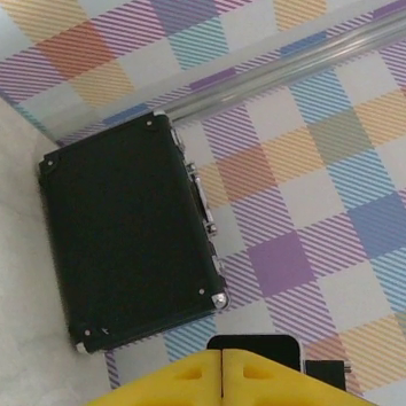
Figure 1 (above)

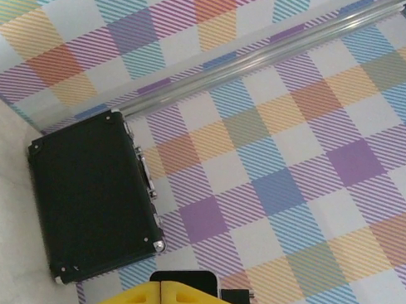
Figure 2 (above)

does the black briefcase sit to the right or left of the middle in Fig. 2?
Left
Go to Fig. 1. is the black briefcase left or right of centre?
Left
